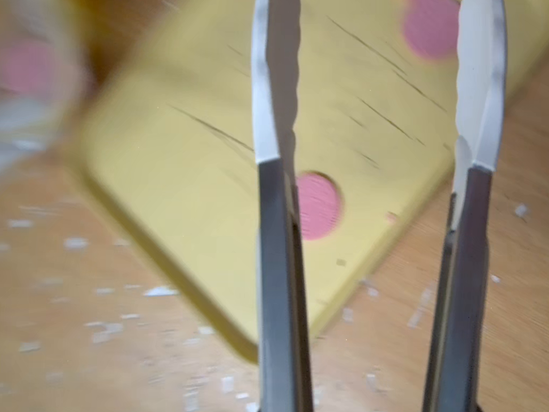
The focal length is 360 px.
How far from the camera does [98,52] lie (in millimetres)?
310

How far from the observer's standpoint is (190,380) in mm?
263

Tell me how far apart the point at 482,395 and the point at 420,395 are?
38 mm

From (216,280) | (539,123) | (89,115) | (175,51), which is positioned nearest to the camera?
(539,123)

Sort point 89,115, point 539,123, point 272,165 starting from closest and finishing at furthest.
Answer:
point 272,165 < point 539,123 < point 89,115

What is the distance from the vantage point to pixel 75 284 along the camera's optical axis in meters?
0.30

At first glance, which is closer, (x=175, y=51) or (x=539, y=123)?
(x=539, y=123)

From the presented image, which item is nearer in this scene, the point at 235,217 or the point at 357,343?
the point at 357,343

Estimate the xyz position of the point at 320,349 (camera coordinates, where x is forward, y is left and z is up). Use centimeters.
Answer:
(23.4, -3.2, -8.8)

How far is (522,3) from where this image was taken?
20.5 centimetres

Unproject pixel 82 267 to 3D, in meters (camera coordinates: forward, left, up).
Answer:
(0.298, 0.132, -0.041)

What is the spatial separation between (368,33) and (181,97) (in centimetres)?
13.9

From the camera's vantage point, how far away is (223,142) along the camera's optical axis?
0.877 feet

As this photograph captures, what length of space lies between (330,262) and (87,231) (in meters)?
0.18

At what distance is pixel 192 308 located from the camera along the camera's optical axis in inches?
10.41

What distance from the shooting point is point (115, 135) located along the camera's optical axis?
0.30 m

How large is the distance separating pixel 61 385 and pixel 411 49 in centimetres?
33.0

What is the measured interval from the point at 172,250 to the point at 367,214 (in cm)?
13.9

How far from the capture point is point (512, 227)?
19.8 cm

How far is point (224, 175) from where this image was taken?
0.869ft

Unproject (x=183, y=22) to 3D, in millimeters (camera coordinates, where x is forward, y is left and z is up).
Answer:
(285, 61, 124)

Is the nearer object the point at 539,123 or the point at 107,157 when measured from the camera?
the point at 539,123

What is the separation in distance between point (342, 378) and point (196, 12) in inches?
10.27
